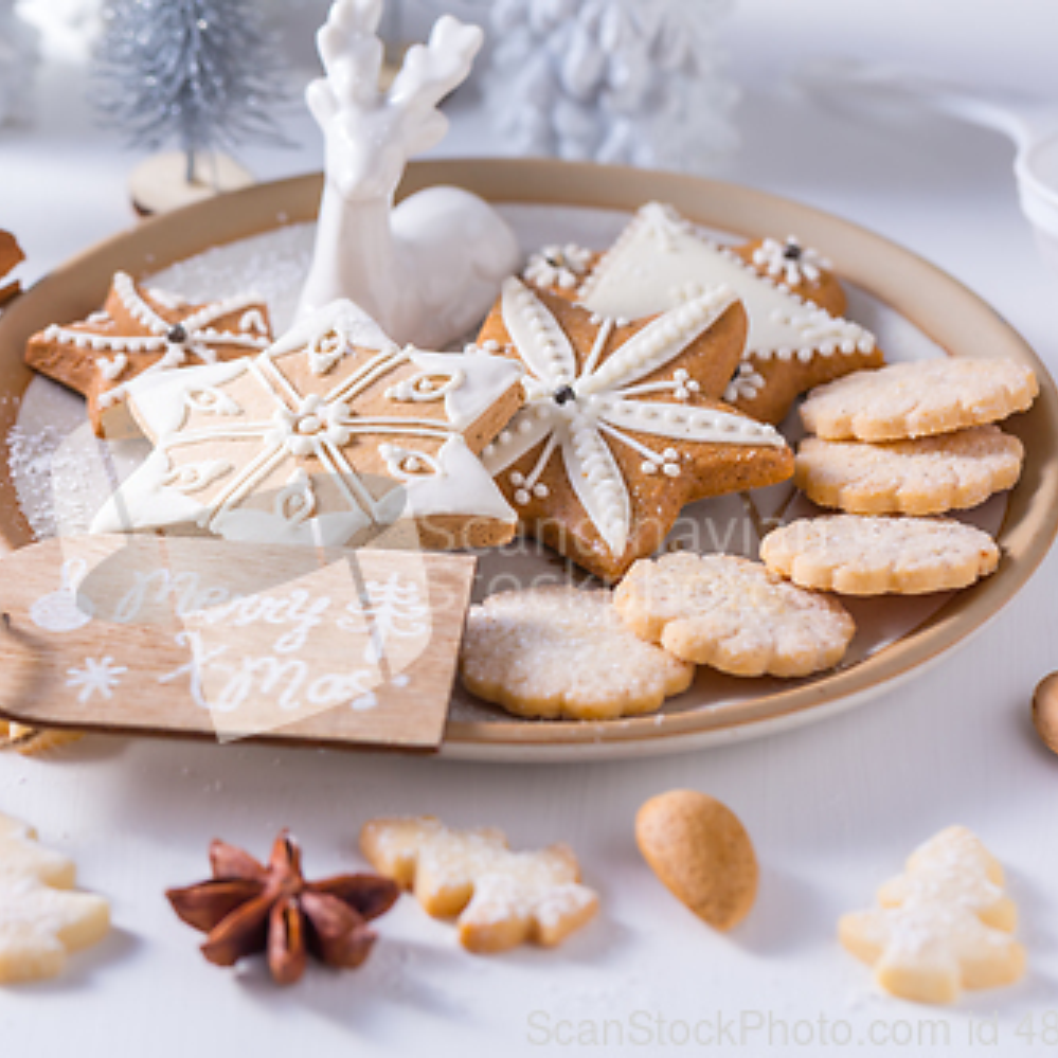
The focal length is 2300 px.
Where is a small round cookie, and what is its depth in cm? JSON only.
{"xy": [919, 398], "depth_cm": 46.6}
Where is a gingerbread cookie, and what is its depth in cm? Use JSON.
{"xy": [322, 443], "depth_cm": 44.9}
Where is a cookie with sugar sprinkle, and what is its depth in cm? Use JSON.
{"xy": [732, 614], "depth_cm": 42.0}
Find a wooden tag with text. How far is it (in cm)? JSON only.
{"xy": [220, 637], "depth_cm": 41.0}
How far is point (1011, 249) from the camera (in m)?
0.593
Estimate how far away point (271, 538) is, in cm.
43.5
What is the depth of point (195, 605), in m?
0.417
